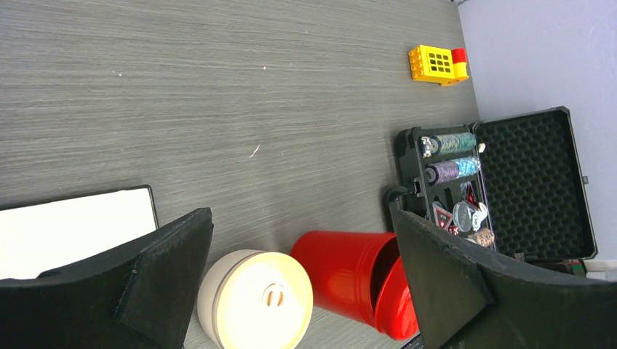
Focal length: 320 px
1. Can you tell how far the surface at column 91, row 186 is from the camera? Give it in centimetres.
About 31.2 centimetres
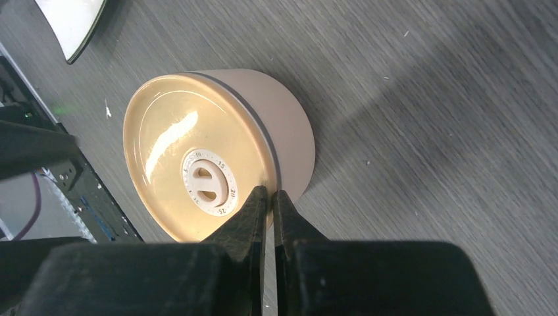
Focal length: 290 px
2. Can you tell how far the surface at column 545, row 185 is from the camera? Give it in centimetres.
About 14.5 centimetres
